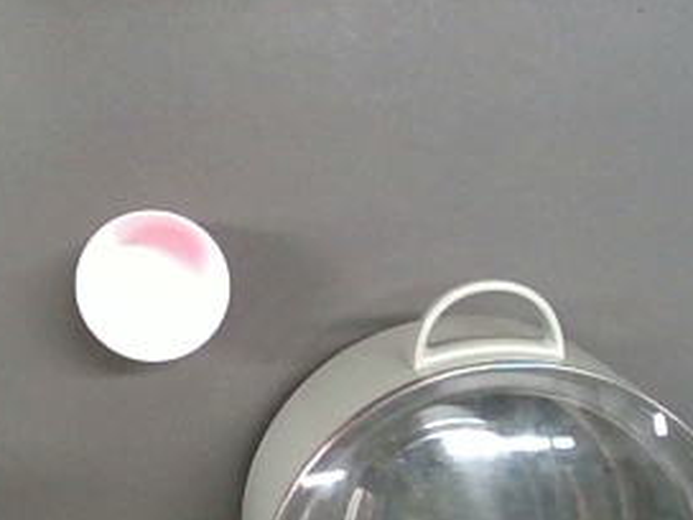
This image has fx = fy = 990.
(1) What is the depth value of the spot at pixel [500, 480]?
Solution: about 58.1 cm
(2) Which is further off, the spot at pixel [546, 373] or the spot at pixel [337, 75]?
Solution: the spot at pixel [337, 75]
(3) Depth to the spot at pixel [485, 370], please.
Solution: about 47.2 cm
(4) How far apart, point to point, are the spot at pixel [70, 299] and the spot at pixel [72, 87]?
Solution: about 12.1 cm
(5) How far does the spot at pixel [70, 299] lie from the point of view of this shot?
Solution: about 56.3 cm
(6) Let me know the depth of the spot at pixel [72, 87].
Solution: about 55.2 cm
